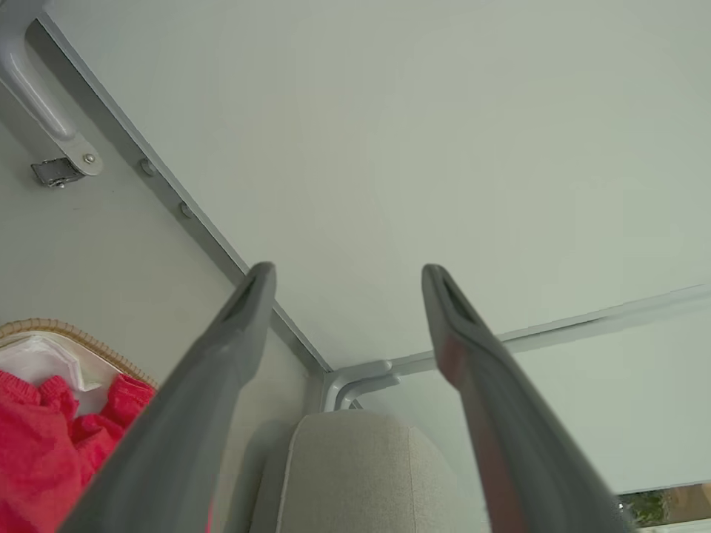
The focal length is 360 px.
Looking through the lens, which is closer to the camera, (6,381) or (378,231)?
(6,381)

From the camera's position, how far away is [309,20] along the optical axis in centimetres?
47.4

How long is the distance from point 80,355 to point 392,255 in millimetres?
530

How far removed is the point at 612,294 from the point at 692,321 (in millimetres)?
199

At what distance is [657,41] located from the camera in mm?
451

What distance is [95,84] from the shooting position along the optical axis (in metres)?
0.537

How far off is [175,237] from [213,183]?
154 millimetres

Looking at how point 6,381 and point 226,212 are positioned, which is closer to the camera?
point 6,381

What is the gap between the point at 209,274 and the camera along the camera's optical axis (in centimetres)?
76.7

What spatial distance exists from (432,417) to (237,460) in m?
0.628

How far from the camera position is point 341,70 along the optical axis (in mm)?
513

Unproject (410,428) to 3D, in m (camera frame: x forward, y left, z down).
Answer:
(0.677, -0.102, 0.299)

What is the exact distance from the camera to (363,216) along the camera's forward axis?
0.673m

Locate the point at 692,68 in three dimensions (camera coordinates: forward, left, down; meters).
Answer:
(0.467, -0.453, -0.265)

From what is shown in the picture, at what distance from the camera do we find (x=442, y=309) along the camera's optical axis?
0.290 feet

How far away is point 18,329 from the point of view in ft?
0.973

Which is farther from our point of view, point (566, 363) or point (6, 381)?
point (566, 363)

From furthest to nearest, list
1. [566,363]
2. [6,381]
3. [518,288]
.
[566,363], [518,288], [6,381]

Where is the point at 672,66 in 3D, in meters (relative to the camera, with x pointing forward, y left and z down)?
(0.469, -0.426, -0.267)

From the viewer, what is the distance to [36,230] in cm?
46.6

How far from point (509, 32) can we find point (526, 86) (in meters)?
0.080

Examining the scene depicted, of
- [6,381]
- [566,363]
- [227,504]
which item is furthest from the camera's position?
[566,363]

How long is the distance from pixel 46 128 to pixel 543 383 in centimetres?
115.6
